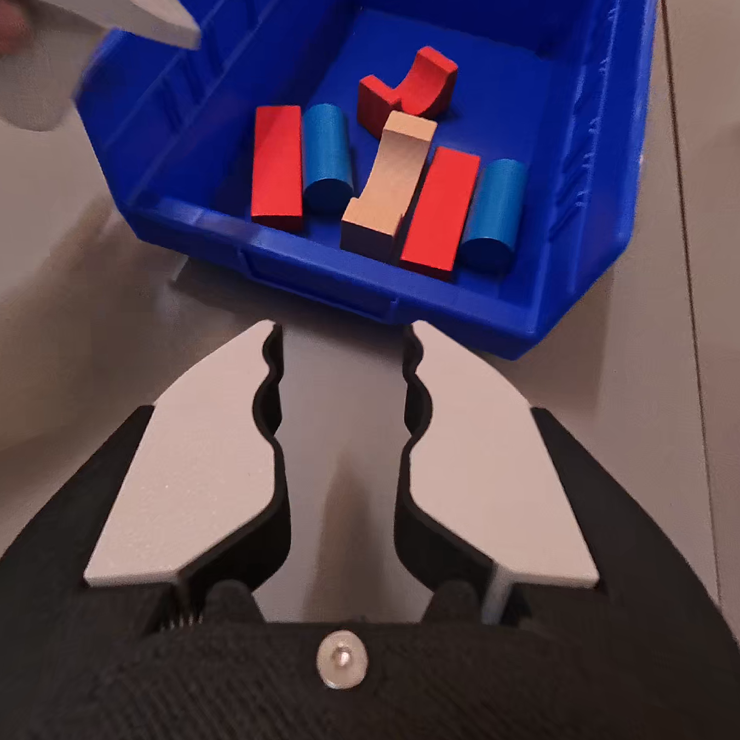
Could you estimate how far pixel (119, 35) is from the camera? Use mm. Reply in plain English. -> Pixel (119, 35) sits 168 millimetres from the camera.
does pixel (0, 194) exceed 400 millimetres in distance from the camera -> No
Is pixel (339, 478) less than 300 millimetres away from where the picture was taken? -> Yes
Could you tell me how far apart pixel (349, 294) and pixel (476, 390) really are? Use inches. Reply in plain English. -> Going straight from pixel (349, 294) to pixel (476, 390) covers 4.7 inches.
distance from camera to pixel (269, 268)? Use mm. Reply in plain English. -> From where the picture was taken, pixel (269, 268) is about 208 millimetres away.
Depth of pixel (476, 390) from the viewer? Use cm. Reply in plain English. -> Pixel (476, 390) lies at roughly 10.0 centimetres from the camera.
